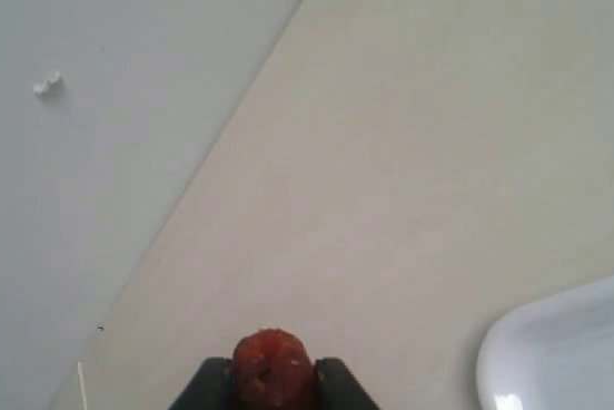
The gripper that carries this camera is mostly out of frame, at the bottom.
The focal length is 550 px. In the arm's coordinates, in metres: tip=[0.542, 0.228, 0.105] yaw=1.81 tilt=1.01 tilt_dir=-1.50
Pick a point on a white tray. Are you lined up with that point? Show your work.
White tray: at (554, 359)
Spot straight below the gripper: (571, 306)
Gap right in the picture ≈ -0.005 m
Gap up in the picture ≈ -0.021 m
Picture right, in the arm's axes = (cos(yaw), sin(yaw)) = (cos(1.81), sin(1.81)) = (-0.237, 0.972)
Picture up, in the arm's axes = (-sin(yaw), cos(yaw)) = (-0.972, -0.237)
Move = gap right × picture right + gap up × picture up = -0.005 × (-0.237, 0.972) + (-0.021) × (-0.972, -0.237) = (0.022, 0.000) m
Goal = tip + move = (0.542, 0.228) + (0.022, 0.000) = (0.564, 0.228) m
Length of the move = √(0.022² + 0.000²) = 0.022 m
Lined up (within 0.02 m)? 0.022 ≥ 0.02, so no
